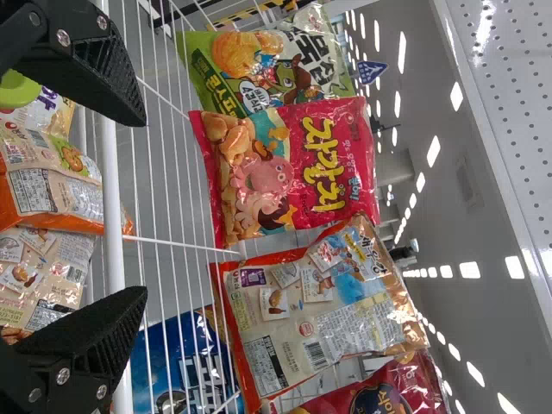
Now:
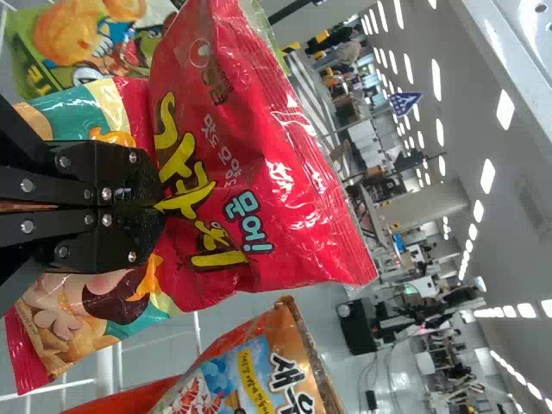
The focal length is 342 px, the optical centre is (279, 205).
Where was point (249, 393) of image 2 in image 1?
[352, 248]
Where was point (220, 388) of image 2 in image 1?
[337, 246]
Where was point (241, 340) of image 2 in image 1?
[342, 227]
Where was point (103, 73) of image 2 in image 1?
[256, 86]
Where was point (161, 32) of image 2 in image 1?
[291, 65]
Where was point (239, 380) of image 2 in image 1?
[346, 243]
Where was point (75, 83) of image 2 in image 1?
[240, 90]
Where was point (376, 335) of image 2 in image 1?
hidden
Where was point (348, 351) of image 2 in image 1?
hidden
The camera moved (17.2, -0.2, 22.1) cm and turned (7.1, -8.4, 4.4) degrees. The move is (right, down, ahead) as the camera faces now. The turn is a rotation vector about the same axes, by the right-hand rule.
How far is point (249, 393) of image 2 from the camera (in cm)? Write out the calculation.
Match in image 1: (352, 248)
Lens distortion: small
Corrected for the turn = (352, 248) rotated by (-7.1, 8.4, -4.4) degrees = (414, 287)
Disparity in x = 414 - 249 = 165 px
Pixels from centre = 414 - 279 = 135 px
Depth = (focal length * move right - pixels from centre * move ahead) / disparity = (342 * 17.2 - 135 * 22.1) / 165 = (5882.4 - 2983.5) / 165 = 2898.9 / 165 = 17.6 cm
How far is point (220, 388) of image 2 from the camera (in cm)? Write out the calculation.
Match in image 1: (337, 246)
Lens distortion: small
Corrected for the turn = (337, 246) rotated by (-7.1, 8.4, -4.4) degrees = (397, 285)
Disparity in x = 397 - 220 = 177 px
Pixels from centre = 397 - 279 = 118 px
Depth = (focal length * move right - pixels from centre * move ahead) / disparity = (342 * 17.2 - 118 * 22.1) / 177 = (5882.4 - 2607.8) / 177 = 3274.6 / 177 = 18.5 cm
